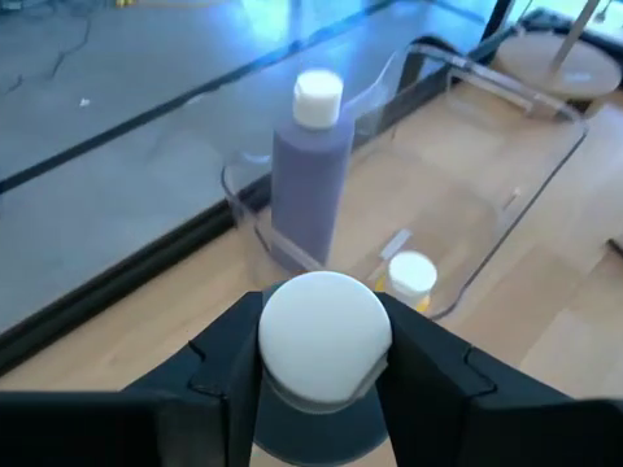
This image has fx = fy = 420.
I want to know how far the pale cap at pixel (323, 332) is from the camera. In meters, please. 0.085 m
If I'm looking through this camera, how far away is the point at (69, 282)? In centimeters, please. 124.6 cm
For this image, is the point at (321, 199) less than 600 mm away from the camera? yes
